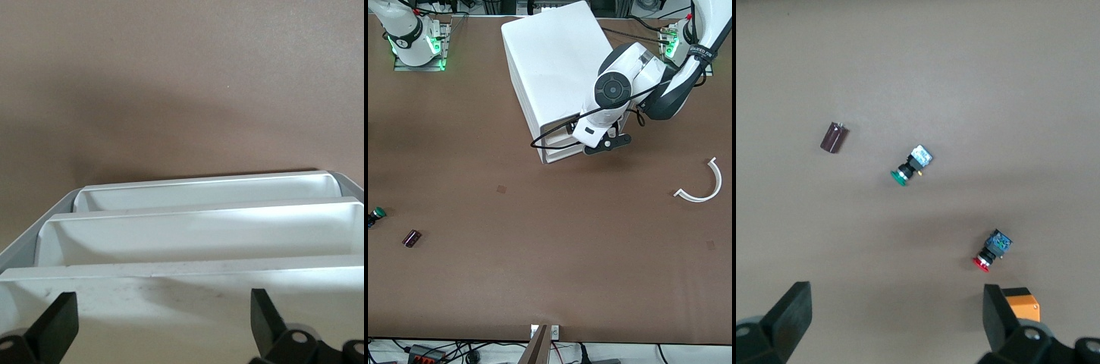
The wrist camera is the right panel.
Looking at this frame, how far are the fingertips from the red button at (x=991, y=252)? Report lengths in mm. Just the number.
420
